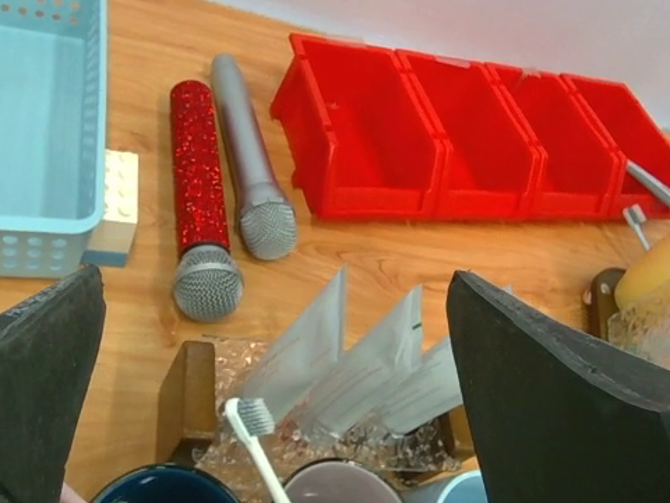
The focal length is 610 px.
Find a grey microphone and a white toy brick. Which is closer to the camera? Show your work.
Grey microphone: at (268, 231), depth ~ 47.6 cm
White toy brick: at (112, 238), depth ~ 42.2 cm
Depths: 42.2 < 47.6
Closer to the camera: white toy brick
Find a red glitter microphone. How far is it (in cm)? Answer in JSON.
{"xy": [207, 284], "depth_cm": 41.8}
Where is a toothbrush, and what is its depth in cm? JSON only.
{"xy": [247, 415], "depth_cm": 26.5}
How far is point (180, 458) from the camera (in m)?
0.336
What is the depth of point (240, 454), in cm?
33.5
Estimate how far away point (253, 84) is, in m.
0.636
